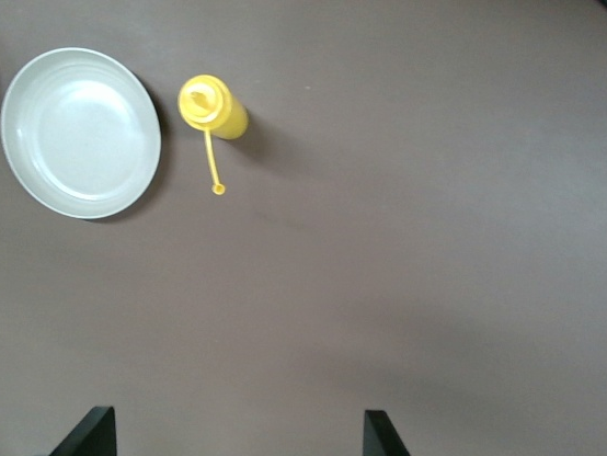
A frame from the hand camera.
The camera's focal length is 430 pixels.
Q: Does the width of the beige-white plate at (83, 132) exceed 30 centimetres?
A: no
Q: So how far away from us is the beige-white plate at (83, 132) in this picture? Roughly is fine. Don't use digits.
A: fifty-two centimetres
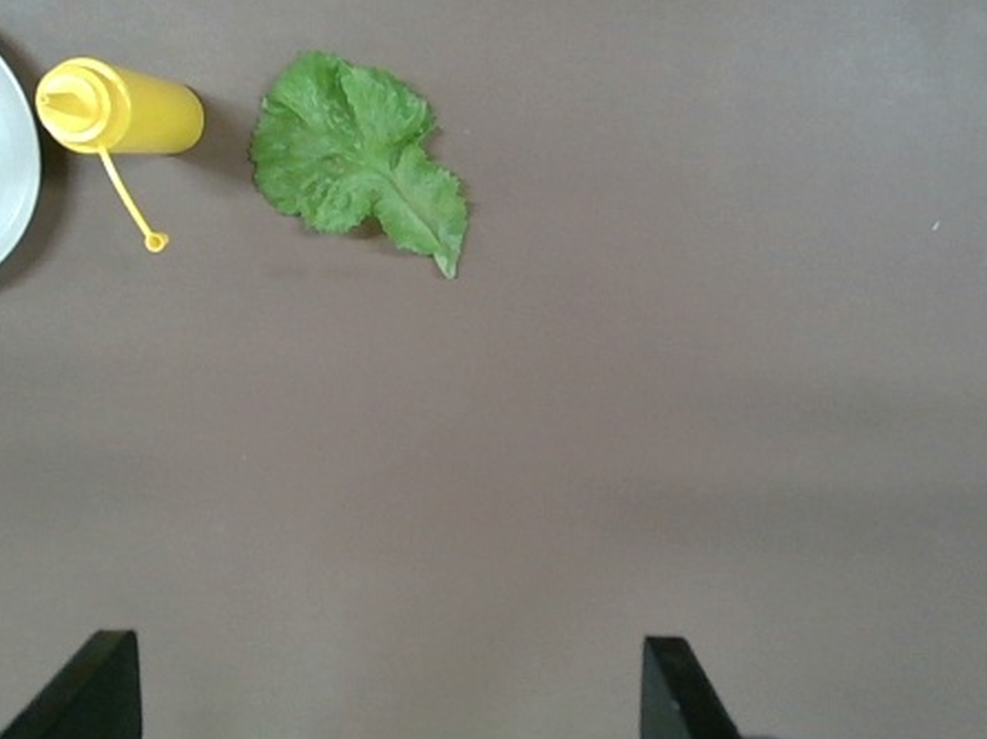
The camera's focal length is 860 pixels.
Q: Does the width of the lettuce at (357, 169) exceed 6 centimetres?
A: yes
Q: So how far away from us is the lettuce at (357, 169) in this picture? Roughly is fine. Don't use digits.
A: fifty-seven centimetres
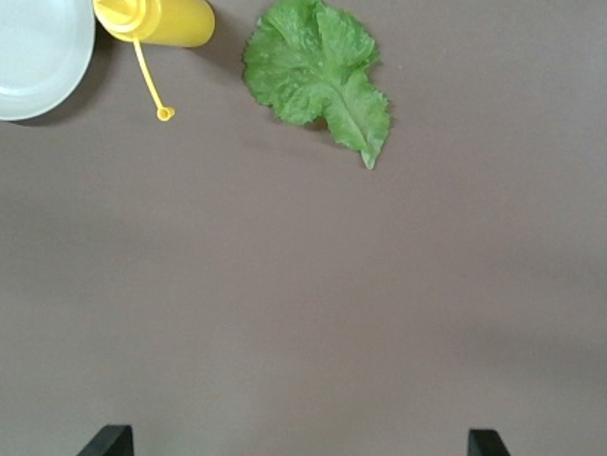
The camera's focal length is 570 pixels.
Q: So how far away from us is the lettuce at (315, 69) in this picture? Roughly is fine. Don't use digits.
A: fifty-two centimetres
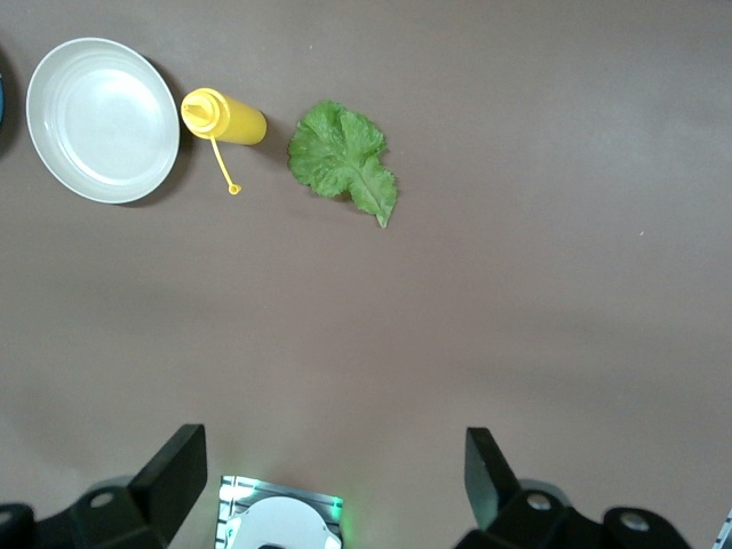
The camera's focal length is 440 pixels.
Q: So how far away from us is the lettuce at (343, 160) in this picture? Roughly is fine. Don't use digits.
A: fifty-six centimetres
